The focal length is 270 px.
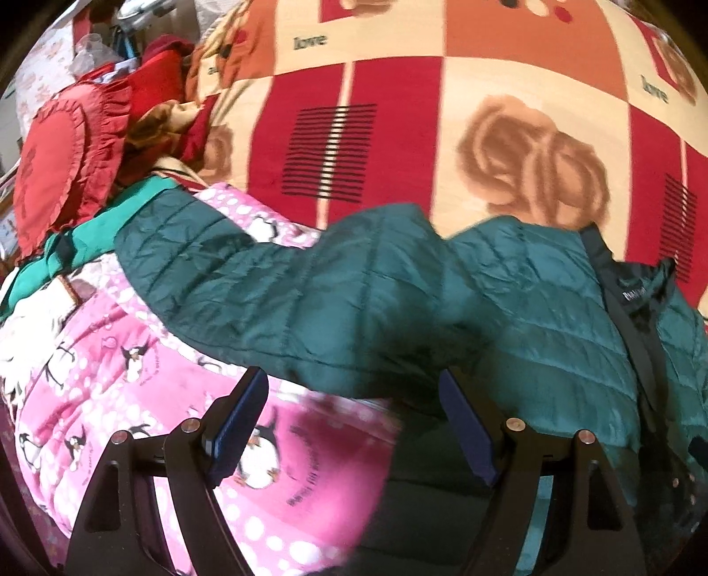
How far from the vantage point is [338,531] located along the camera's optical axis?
116 millimetres

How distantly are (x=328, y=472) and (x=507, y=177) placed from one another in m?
0.315

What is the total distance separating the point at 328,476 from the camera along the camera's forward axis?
0.458 ft

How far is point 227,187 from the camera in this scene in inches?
12.85

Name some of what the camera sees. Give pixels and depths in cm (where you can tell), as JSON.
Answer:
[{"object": "red frilled cushion", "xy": [66, 168]}, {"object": "pink quilt", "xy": [146, 376], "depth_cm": 20.0}, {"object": "bright green garment", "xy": [93, 230]}]

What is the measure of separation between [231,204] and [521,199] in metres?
0.348

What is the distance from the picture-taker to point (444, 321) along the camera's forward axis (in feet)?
0.539

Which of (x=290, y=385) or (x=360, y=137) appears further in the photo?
(x=360, y=137)

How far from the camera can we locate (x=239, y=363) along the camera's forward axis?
16.4 cm

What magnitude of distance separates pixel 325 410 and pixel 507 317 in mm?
156

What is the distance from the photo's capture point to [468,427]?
7.8cm

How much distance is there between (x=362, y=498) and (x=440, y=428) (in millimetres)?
64

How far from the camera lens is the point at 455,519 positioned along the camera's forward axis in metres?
0.101

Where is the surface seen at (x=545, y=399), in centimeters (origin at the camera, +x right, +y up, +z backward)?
(12.6, -6.8, -13.8)

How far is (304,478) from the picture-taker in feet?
0.449

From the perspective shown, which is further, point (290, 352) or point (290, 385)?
point (290, 385)

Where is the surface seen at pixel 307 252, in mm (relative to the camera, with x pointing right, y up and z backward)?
(-36, 34, -206)

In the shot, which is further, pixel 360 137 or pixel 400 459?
pixel 360 137
